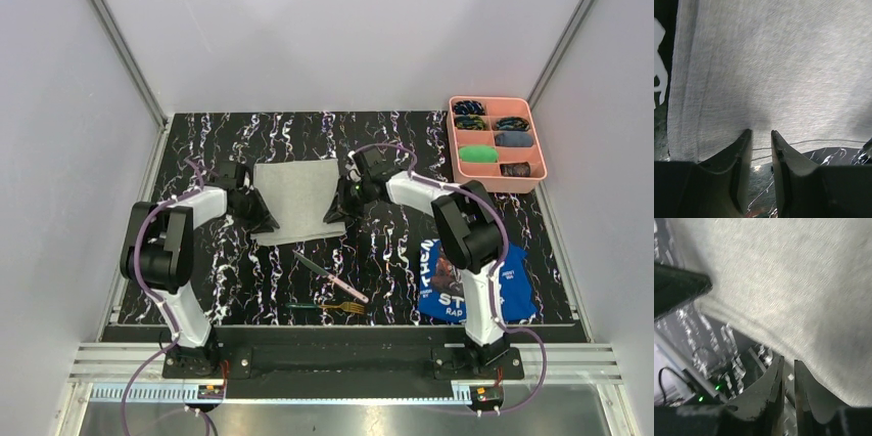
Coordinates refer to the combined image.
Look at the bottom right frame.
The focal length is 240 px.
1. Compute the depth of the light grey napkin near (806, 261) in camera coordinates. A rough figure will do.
6 inches
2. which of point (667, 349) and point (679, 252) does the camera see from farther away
point (667, 349)
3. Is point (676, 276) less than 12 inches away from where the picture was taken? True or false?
true
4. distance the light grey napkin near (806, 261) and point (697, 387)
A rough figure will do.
18 inches
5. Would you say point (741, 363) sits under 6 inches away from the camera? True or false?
false
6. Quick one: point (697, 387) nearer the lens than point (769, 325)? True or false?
false
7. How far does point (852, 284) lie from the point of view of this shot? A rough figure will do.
5 inches
